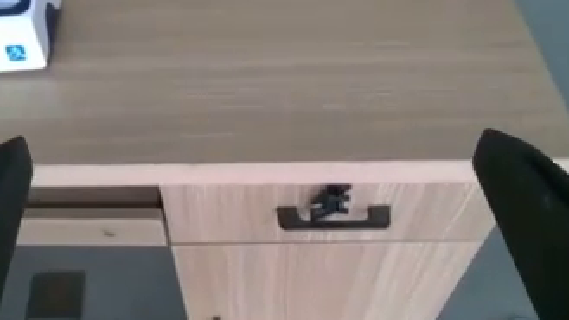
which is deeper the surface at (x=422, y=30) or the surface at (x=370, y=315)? the surface at (x=370, y=315)
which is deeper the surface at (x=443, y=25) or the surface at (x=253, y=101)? the surface at (x=443, y=25)
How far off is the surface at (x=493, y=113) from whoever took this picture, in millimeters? approximately 533 mm
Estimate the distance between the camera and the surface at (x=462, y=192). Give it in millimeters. approximately 560 mm
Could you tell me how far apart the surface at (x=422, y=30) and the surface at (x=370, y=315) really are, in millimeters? approximately 401 mm
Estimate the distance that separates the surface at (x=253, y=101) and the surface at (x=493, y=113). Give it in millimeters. approximately 215 mm
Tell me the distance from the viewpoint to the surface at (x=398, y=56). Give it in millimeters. approximately 573 mm
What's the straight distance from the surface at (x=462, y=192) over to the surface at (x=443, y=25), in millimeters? approximately 175 mm
